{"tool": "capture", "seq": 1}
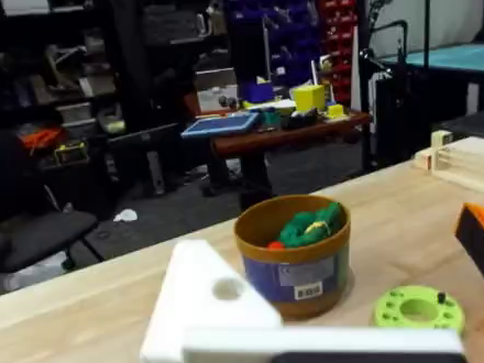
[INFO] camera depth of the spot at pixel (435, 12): 2.46 metres
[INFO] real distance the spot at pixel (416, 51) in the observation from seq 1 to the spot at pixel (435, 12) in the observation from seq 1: 0.26 metres
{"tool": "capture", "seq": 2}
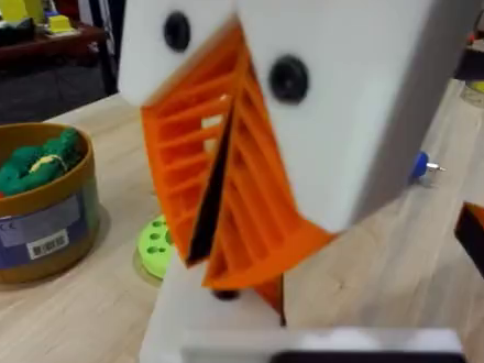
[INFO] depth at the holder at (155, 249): 0.38 metres
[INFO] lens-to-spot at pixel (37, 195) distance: 0.33 metres
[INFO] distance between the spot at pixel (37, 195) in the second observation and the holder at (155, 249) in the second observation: 0.11 metres
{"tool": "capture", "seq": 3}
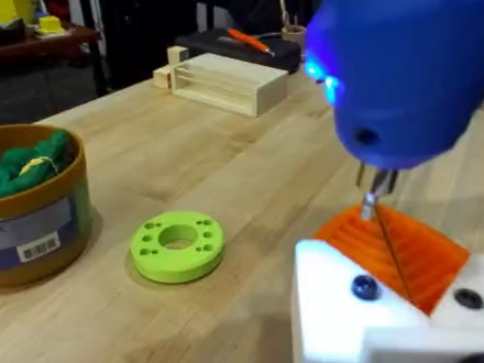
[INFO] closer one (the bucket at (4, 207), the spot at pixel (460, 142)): the bucket at (4, 207)
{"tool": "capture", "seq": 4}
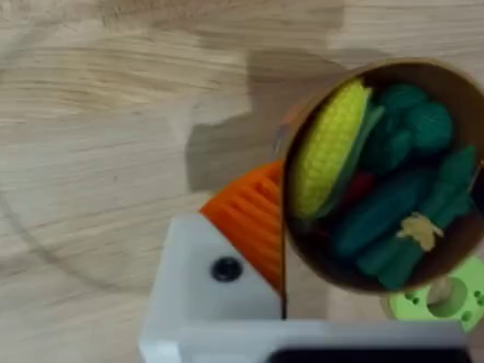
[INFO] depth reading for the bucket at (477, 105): 0.23 metres
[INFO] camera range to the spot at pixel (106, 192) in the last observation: 0.30 metres
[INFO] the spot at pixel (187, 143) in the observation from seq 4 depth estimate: 0.30 metres
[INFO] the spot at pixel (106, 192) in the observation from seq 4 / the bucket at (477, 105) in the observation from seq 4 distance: 0.26 metres
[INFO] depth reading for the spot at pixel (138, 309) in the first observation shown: 0.52 metres
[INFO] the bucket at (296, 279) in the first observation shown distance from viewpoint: 0.42 metres
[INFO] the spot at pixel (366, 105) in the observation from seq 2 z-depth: 0.08 metres
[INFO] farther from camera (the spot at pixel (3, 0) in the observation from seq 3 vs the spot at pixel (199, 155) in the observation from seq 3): the spot at pixel (3, 0) in the observation from seq 3
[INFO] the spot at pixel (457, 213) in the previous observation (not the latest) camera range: 0.46 metres
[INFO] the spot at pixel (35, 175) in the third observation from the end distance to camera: 0.34 metres
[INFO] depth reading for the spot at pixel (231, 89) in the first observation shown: 2.19 metres
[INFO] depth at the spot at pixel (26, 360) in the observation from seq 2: 0.31 metres
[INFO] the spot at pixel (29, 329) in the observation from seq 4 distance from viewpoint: 0.30 metres
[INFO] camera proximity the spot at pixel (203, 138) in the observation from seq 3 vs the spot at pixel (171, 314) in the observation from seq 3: the spot at pixel (171, 314) in the observation from seq 3
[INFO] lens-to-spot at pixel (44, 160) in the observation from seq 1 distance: 2.95 metres
